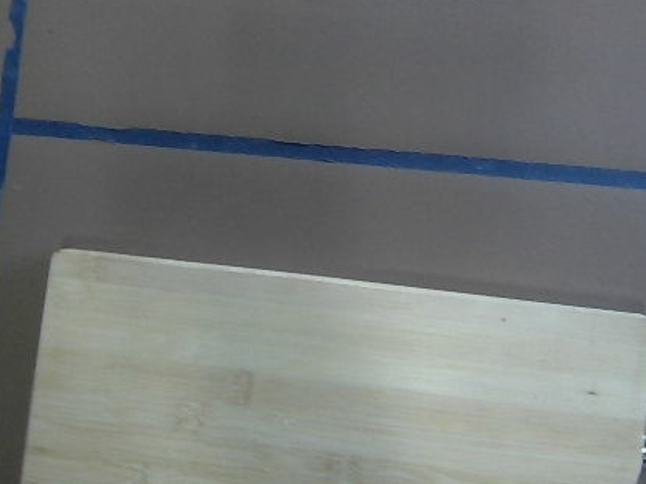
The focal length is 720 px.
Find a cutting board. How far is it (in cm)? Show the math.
Location: (218, 401)
Endpoints: (33, 393), (638, 459)
Size in the image = sqrt((638 - 33)^2 + (459 - 393)^2) = 609 px
Real size ≈ 33.4 cm
Distance from the camera = focal length * real size / size in the image = 720 * 33.4 / 609 = 39.5 cm
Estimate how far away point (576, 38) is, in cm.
41.7
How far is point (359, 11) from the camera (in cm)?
42.2
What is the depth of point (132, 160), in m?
0.421
